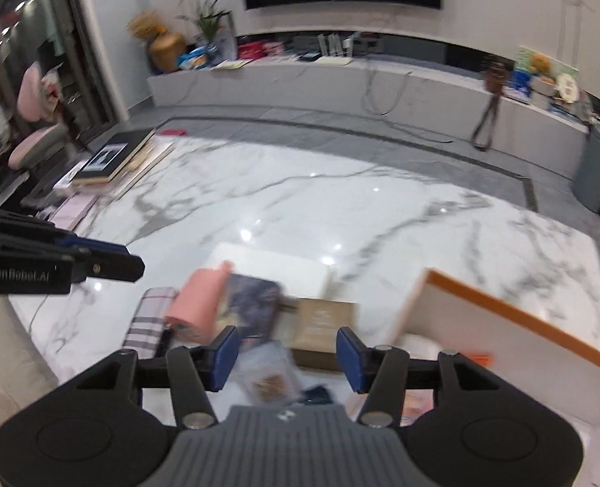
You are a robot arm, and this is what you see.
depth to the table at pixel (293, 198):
0.489 m
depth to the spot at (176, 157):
0.648 m
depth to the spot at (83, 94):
1.905 m
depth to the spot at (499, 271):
0.349 m
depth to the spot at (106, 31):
1.697 m
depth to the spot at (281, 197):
0.494 m
